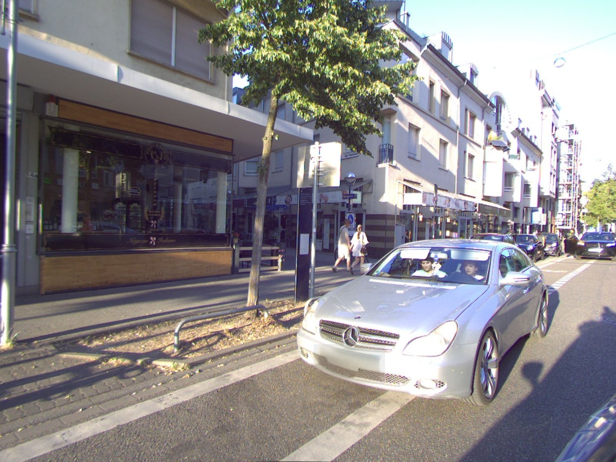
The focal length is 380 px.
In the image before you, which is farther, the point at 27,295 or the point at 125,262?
the point at 125,262

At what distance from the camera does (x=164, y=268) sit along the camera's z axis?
892cm

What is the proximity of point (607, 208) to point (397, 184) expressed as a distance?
41657mm

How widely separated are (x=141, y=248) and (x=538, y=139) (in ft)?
156

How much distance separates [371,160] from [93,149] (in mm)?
13088

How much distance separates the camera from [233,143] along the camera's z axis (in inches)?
413

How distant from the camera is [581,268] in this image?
52.4 ft

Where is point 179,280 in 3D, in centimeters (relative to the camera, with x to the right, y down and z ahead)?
(-310, 114, 910)

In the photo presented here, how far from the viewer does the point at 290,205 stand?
2387 centimetres

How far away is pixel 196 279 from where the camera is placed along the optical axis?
30.6ft

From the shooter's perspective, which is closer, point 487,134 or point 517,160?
point 487,134

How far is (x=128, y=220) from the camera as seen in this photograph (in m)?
17.0

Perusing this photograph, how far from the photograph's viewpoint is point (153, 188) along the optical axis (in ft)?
57.6

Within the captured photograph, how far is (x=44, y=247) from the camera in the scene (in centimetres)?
712

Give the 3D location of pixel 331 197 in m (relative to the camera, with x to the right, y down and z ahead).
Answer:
(1.11, -1.58, 18.62)

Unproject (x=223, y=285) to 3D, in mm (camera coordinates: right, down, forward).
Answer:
(-1998, 1231, 8903)

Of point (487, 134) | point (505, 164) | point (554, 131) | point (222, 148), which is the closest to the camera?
point (222, 148)

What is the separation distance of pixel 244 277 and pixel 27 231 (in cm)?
493

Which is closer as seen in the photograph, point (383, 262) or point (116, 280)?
point (383, 262)

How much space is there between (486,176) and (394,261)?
87.9ft

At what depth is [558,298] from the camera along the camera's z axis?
28.4 feet

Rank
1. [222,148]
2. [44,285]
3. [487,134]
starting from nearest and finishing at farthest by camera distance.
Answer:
[44,285]
[222,148]
[487,134]

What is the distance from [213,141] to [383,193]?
974cm
